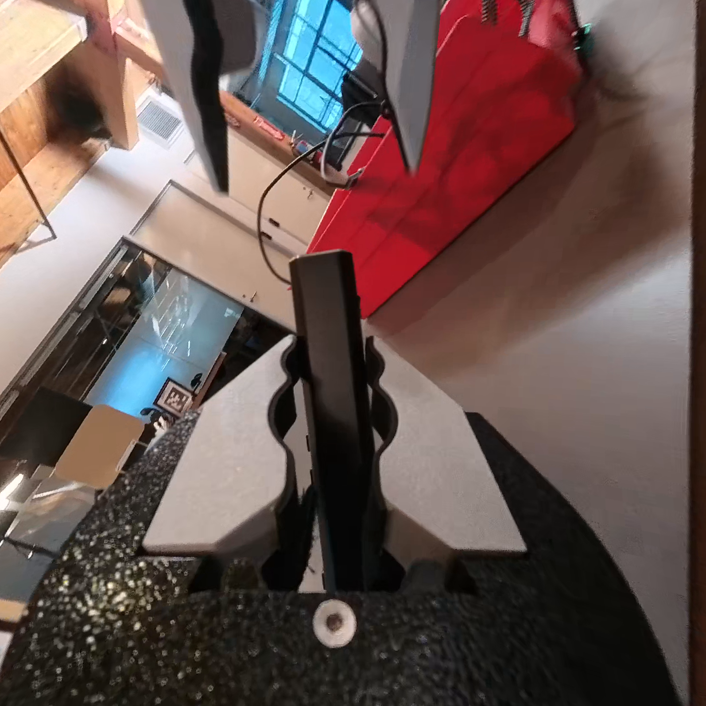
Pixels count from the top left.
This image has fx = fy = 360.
1. Could you estimate how far the point at (34, 428) is from the camera? Tell me briefly.
Estimated at 4.4 ft.
2. Work out which of the point at (152, 216) and the point at (431, 83) is closer to the camera. Tell me briefly.
Closer: the point at (431, 83)
3. I'd like the distance from the camera to the point at (178, 132). Tell me briefly.
Depth: 14.7 ft.
4. I want to know how far the point at (365, 403) is from the camera. Tell me briefly.
That's 0.4 ft.
5. Could you estimate how much farther the point at (124, 316) is from the camera than the point at (349, 439)? Tell me briefly.
Around 11.9 ft deeper.
6. What's the spatial distance between the point at (349, 439) and the point at (431, 83)? Tell me briefly.
Straight line: 0.4 ft.
7. Between the point at (124, 316) and the point at (152, 216), how far is it? Tell me briefly.
Approximately 4.1 ft.
